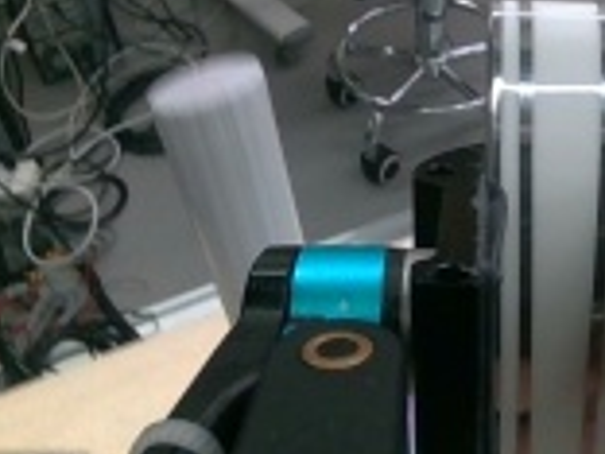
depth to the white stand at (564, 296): 0.3 feet.
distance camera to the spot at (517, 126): 0.3 feet.
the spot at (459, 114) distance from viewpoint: 4.8 feet.
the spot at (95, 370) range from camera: 1.5 feet.
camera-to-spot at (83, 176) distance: 4.9 feet.
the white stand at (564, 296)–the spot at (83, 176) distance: 4.8 feet.
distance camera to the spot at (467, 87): 4.7 feet.
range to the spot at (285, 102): 5.2 feet.
